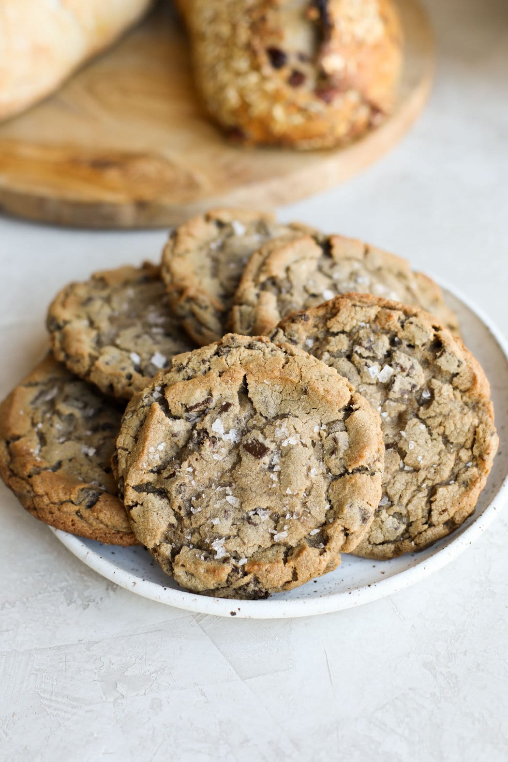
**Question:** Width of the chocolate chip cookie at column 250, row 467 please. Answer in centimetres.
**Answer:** 9.3cm.

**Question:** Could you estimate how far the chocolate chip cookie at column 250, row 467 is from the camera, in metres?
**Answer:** 0.407m.

